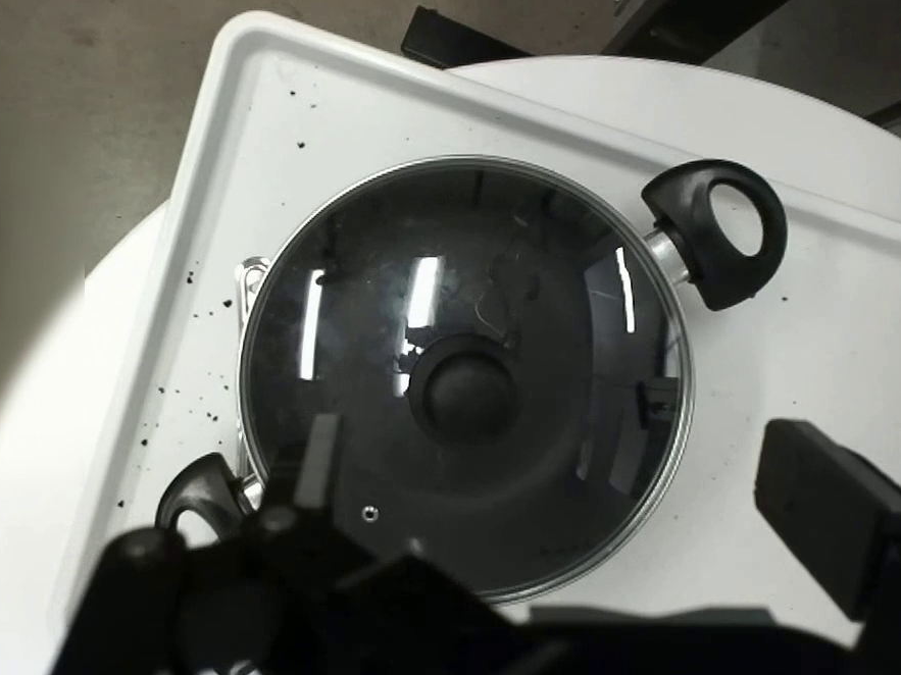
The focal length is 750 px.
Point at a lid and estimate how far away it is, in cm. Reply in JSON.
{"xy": [542, 288], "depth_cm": 46.5}
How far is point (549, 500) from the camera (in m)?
0.460
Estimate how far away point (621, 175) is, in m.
0.505
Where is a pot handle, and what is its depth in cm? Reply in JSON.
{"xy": [709, 236], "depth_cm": 40.0}
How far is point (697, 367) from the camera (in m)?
0.519
